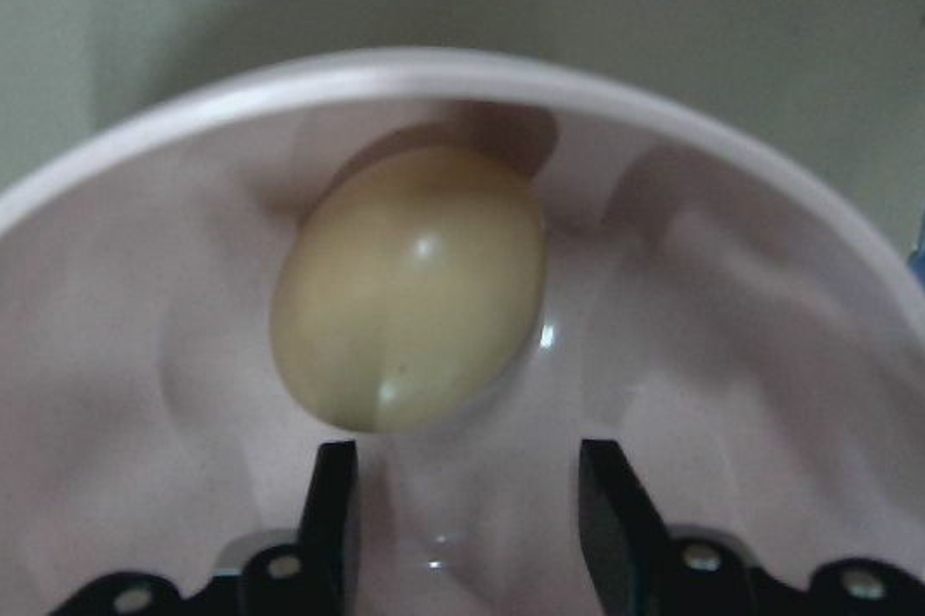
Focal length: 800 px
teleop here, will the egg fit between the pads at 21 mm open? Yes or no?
no
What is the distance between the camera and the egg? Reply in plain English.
The distance between the camera and the egg comes out to 133 mm.
